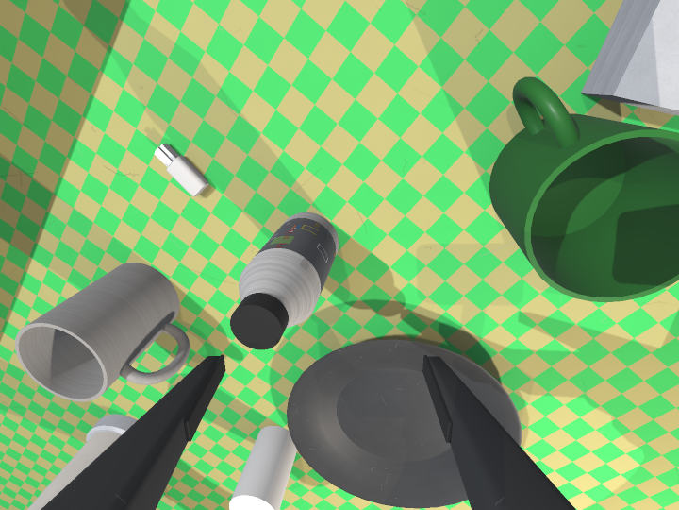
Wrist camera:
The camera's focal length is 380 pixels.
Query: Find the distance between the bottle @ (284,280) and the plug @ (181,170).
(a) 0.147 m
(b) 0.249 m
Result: (a)
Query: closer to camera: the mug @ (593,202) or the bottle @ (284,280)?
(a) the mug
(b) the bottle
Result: (b)
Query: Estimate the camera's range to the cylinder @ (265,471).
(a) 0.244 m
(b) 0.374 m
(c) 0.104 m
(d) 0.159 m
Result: (b)
